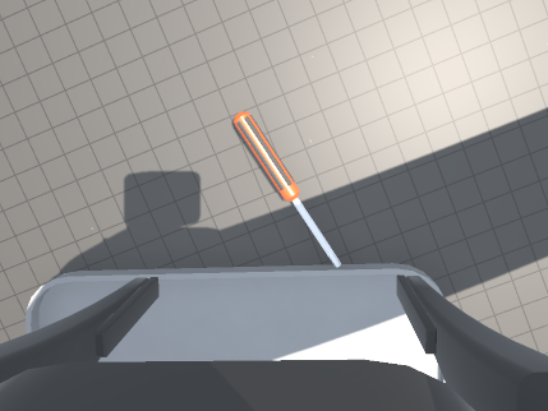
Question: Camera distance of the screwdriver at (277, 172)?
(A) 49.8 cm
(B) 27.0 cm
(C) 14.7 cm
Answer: B

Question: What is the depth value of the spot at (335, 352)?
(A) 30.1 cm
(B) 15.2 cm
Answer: A

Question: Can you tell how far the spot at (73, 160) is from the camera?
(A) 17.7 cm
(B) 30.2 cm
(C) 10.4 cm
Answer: B

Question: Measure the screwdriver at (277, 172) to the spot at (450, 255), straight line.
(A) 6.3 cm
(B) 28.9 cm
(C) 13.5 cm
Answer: C

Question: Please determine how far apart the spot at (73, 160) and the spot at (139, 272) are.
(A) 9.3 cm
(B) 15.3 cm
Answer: A

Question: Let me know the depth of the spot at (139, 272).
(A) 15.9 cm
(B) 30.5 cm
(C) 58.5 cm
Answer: B

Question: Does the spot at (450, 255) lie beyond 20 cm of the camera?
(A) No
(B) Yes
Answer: B

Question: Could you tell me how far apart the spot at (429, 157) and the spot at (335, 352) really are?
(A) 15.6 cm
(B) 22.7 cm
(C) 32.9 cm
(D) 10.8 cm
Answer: A

